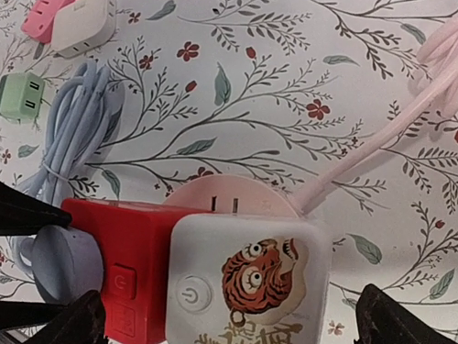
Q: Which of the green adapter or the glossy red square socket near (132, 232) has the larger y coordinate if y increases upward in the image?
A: the green adapter
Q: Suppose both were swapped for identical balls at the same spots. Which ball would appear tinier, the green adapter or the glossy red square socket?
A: the green adapter
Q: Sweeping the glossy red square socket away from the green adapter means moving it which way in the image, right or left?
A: right
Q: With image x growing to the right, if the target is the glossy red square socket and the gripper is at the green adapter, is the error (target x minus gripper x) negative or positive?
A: positive
